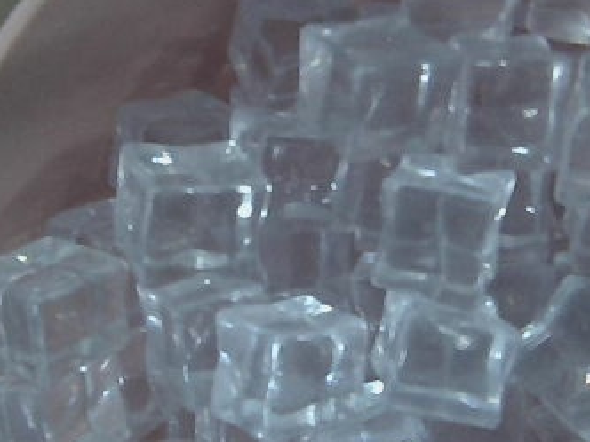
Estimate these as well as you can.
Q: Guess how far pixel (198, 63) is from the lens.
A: 0.176 metres.
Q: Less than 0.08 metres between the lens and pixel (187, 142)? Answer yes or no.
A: No.
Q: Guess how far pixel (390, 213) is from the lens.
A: 0.158 metres.
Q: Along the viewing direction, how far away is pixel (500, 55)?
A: 0.152 metres.
